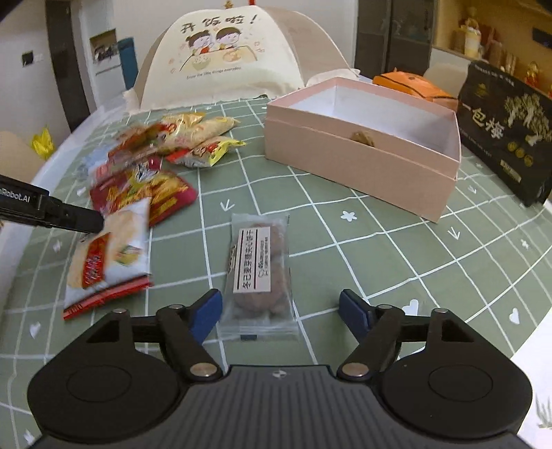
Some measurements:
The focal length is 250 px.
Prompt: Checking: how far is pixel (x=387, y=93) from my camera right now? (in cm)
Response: Depth: 32.3 centimeters.

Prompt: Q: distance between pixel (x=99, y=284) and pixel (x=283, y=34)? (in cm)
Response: Close to 56.4 centimeters.

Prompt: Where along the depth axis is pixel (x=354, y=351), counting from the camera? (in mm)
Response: Depth: 65 millimeters.

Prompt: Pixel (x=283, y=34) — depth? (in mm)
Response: Approximately 435 millimeters.

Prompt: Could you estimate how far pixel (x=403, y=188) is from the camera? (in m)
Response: I'd estimate 0.213 meters.

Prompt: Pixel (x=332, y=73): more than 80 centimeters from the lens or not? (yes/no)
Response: No

